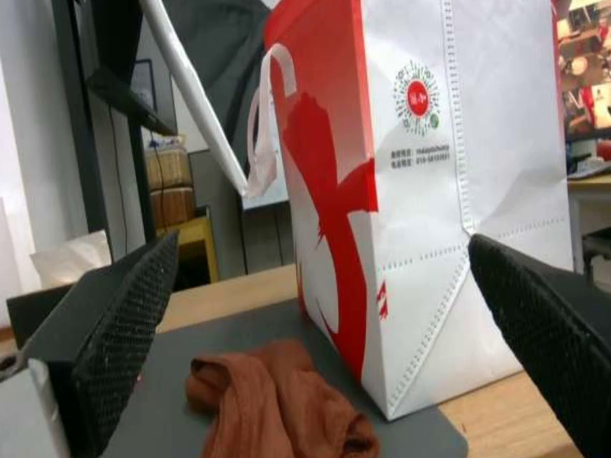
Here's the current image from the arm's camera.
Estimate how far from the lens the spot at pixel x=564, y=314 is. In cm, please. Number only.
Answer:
8.4
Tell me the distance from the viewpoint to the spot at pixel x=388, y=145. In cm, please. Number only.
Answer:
26.6
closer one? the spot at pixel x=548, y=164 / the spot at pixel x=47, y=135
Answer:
spot at pixel x=548, y=164
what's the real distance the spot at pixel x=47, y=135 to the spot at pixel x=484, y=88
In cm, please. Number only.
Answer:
101.6
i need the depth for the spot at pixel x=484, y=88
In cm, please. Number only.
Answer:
29.3
